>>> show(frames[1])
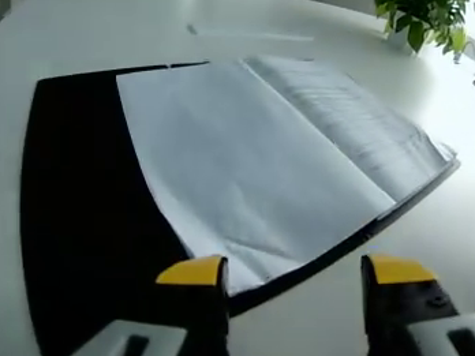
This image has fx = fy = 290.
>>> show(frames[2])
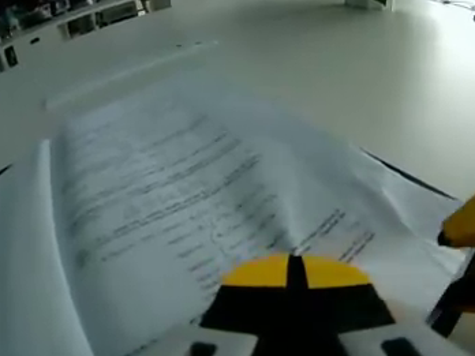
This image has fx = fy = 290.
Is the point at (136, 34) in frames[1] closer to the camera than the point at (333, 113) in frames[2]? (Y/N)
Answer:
N
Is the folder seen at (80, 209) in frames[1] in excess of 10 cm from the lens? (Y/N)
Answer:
Y
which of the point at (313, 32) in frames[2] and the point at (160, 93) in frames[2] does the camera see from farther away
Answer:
the point at (313, 32) in frames[2]
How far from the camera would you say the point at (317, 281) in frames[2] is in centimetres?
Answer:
8.8 cm
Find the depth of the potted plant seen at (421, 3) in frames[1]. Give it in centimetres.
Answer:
61.9 cm
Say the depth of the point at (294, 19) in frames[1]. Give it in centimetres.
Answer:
71.4 cm
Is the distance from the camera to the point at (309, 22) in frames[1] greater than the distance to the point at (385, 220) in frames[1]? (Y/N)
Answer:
Y
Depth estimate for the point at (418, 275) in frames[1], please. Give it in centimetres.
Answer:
8.3 cm
